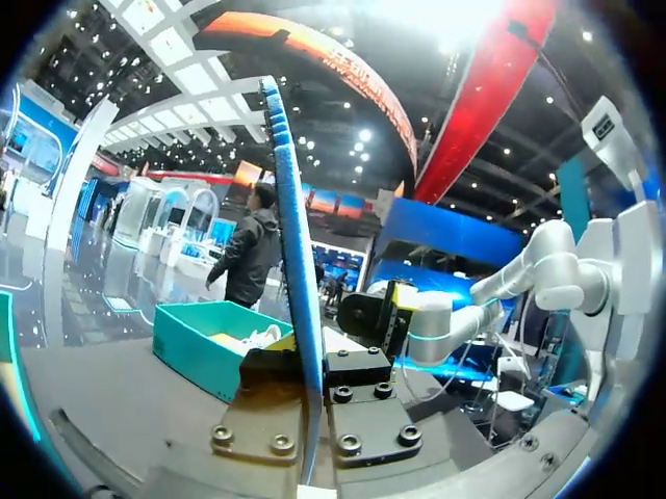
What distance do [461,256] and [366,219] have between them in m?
4.494

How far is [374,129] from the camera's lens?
4609 mm

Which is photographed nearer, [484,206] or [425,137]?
[425,137]

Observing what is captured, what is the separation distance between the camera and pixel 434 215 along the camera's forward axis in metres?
2.532

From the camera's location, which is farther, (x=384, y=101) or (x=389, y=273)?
(x=384, y=101)

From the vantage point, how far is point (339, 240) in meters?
6.745

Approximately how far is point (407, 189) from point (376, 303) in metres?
5.945

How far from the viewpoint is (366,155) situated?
18.451ft

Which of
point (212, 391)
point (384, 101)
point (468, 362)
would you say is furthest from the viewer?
point (384, 101)

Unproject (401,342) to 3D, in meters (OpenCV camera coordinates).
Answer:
(0.110, 0.137, 0.290)

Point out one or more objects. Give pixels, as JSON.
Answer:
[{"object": "insole", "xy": [297, 270]}]

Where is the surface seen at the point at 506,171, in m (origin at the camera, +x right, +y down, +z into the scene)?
(4.378, -1.902, 3.764)

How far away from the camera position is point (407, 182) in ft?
18.145

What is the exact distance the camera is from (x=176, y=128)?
5536mm

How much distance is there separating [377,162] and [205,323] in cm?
606.0

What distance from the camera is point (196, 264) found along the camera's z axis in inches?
182.94

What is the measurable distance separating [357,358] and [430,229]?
9.083ft

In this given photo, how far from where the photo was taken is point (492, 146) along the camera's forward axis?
338.7 cm
